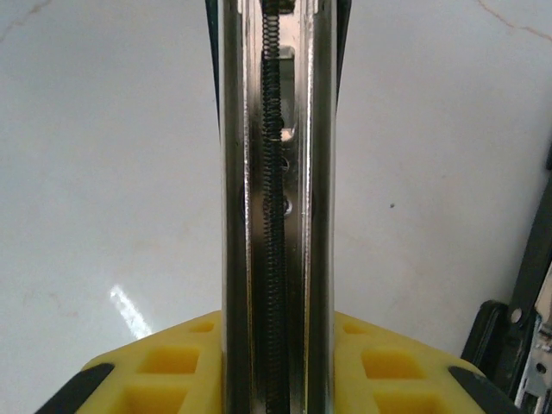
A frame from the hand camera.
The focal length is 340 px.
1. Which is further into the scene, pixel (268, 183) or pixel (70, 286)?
The farther one is pixel (70, 286).
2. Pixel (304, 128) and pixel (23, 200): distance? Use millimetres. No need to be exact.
Best guess: 218 mm.
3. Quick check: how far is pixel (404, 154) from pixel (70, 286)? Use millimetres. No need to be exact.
Roughly 203 mm in a straight line.
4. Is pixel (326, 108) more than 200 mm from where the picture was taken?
nope
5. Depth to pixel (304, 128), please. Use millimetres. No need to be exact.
69 mm from the camera.
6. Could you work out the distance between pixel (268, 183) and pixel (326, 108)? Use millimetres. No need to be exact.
Roughly 19 mm in a straight line.
